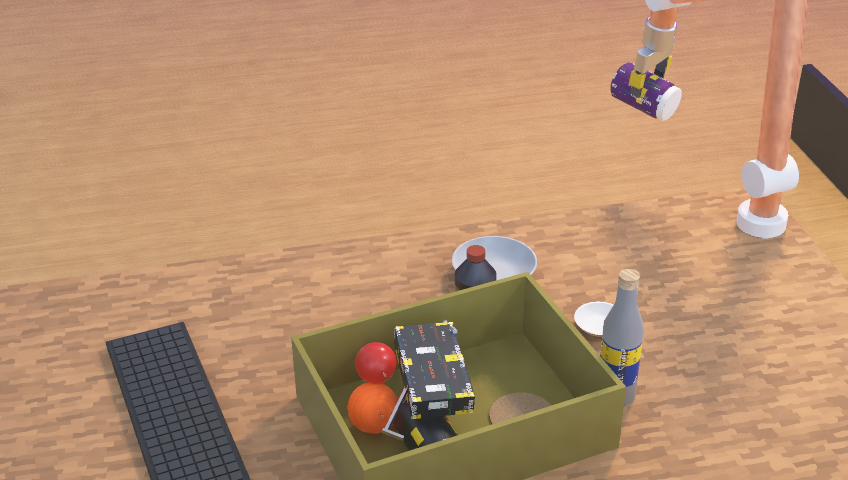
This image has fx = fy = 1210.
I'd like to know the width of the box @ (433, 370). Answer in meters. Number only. 0.09
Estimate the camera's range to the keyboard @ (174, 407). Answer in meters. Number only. 1.85
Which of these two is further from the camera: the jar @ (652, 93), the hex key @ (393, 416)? jar
